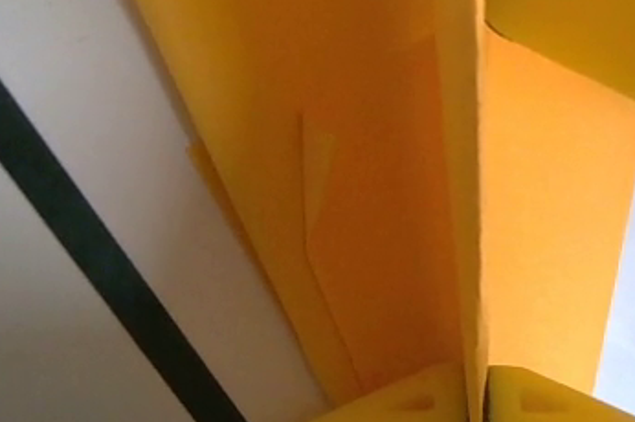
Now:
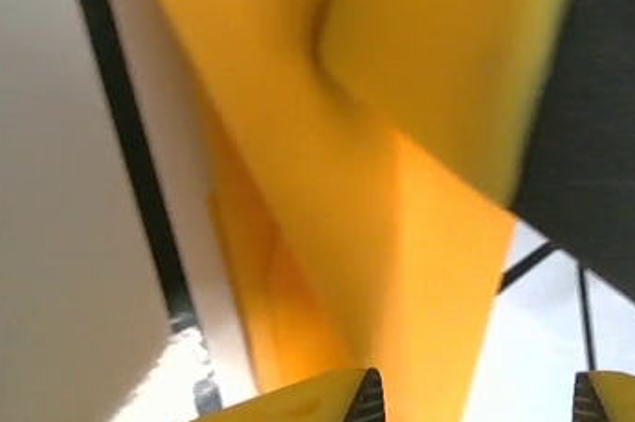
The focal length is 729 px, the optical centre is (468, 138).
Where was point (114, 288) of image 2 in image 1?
[57, 348]
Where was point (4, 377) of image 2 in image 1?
out of view
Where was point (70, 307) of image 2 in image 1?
out of view
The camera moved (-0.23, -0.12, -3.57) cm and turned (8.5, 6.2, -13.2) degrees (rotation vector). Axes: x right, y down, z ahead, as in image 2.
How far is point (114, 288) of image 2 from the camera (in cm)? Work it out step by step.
In image 1: (57, 348)
Lens distortion: small
Corrected for the turn = (57, 348) rotated by (-8.5, -6.2, 13.2) degrees = (-134, 367)
Disparity in x = -134 − 114 = -248 px
Pixels from centre = -134 − 468 = -602 px
Depth = (focal length × move right − pixels from centre × move ahead) / disparity = (729 × (-0.23) − (-602) × (-3.57)) / (-248) = (-167.67 − 2149.14) / (-248) = -2316.81 / (-248) = 9.3 cm
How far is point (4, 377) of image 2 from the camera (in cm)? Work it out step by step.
In image 1: out of view, so can't triangulate
Estimated depth ≈ 8.4 cm
